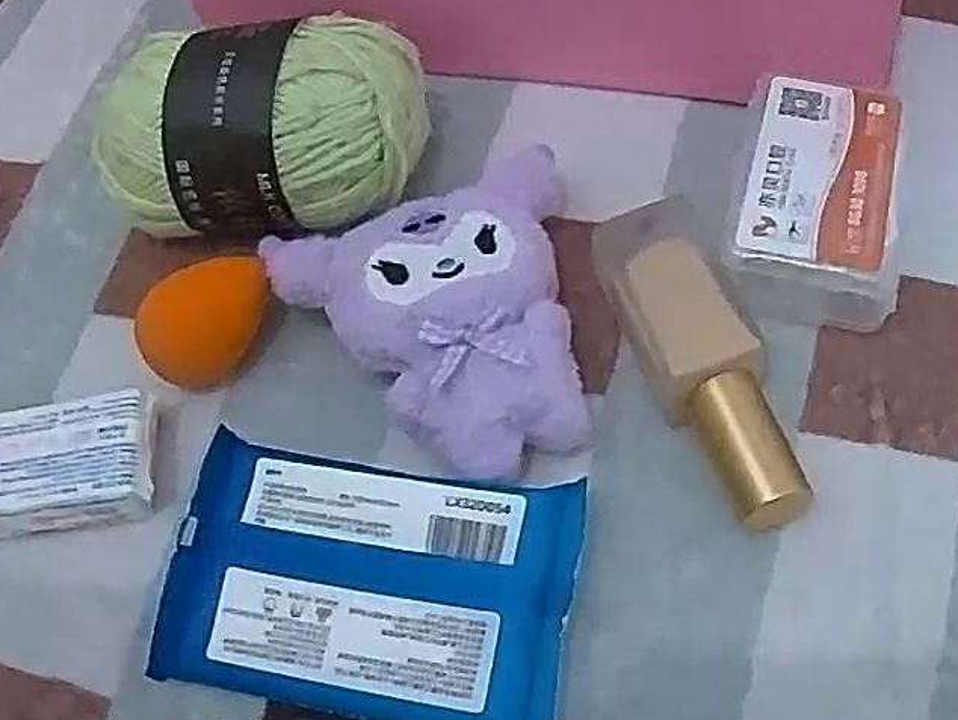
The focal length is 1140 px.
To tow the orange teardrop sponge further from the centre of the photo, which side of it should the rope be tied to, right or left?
Left.

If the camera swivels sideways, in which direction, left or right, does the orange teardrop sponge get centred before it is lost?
Left.

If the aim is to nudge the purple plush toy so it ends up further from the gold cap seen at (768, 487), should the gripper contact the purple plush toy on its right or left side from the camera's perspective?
Right.

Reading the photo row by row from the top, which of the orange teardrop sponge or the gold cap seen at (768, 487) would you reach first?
The orange teardrop sponge.

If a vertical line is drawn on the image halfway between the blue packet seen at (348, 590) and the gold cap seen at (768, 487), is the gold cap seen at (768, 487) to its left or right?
Right.

